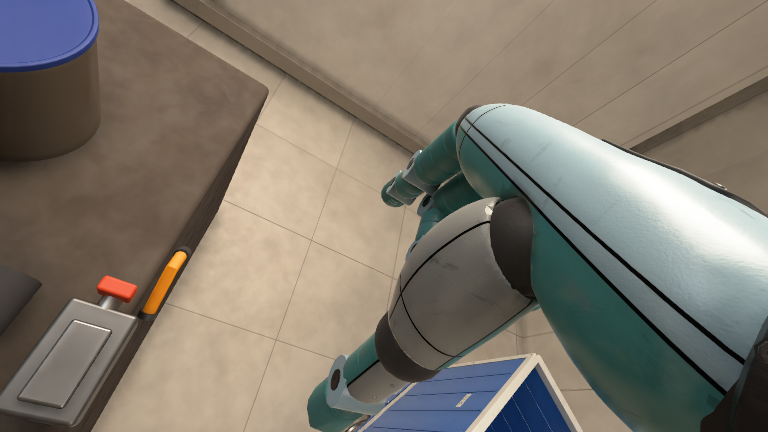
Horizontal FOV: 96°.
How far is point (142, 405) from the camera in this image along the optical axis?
3.357 feet

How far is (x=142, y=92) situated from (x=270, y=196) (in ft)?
2.893

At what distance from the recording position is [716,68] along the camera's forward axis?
1504mm

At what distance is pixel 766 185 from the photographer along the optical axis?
140.7 centimetres

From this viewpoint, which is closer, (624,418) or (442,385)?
(624,418)

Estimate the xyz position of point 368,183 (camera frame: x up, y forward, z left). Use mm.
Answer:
(179, 1903, 86)

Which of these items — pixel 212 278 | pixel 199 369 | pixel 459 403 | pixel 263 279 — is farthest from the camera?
pixel 263 279

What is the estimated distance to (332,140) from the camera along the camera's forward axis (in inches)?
74.45

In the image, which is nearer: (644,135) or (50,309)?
(50,309)

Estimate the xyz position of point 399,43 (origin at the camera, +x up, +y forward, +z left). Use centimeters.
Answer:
(83.2, 166.2, -7.5)

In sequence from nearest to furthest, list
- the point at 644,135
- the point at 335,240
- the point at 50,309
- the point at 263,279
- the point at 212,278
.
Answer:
the point at 50,309, the point at 212,278, the point at 263,279, the point at 335,240, the point at 644,135

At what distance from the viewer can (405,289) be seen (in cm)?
10.3

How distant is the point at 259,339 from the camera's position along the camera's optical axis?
1.272 meters

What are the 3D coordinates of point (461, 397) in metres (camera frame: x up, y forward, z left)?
(-0.533, 1.012, -0.228)

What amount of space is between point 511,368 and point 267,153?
4.389 feet

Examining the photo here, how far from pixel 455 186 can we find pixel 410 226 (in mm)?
1770

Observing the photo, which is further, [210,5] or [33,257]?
[210,5]

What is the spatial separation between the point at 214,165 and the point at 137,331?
16.30 inches

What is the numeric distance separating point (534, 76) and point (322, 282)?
4.602 ft

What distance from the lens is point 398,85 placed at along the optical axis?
184.6 centimetres

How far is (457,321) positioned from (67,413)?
51.4cm

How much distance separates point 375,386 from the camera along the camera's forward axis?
12.5cm

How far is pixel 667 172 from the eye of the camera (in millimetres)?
72
